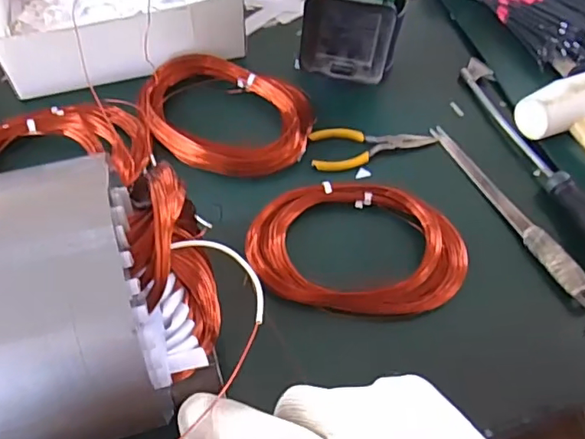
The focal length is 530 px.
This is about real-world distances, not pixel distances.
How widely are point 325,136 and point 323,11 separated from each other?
0.113 meters

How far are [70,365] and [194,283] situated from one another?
0.436 ft

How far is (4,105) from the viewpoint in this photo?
0.547m

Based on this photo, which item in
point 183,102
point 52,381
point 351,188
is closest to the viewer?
point 52,381

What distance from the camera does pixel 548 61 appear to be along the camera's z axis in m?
0.588

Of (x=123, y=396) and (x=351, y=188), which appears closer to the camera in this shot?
(x=123, y=396)

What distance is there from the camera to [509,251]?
1.531ft

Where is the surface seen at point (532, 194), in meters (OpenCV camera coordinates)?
(0.227, -0.023, 0.517)

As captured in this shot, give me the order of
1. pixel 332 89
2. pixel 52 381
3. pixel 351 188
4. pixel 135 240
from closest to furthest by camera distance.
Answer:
pixel 52 381, pixel 135 240, pixel 351 188, pixel 332 89

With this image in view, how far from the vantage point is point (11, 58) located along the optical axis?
1.648ft

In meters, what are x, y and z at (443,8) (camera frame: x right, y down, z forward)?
(0.179, -0.251, 0.649)

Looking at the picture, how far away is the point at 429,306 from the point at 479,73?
0.910 feet

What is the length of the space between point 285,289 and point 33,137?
27.4 cm

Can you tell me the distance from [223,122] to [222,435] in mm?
395

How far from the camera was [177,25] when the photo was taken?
20.44 inches

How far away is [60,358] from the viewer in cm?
22.2

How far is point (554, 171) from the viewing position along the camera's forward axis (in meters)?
0.505

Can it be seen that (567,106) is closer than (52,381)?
No

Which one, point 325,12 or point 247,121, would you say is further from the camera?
point 247,121

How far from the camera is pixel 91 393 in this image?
0.748 ft

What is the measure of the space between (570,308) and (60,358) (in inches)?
15.69

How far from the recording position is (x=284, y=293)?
1.423 feet

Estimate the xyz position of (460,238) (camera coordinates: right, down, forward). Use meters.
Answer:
(0.142, 0.017, 0.460)
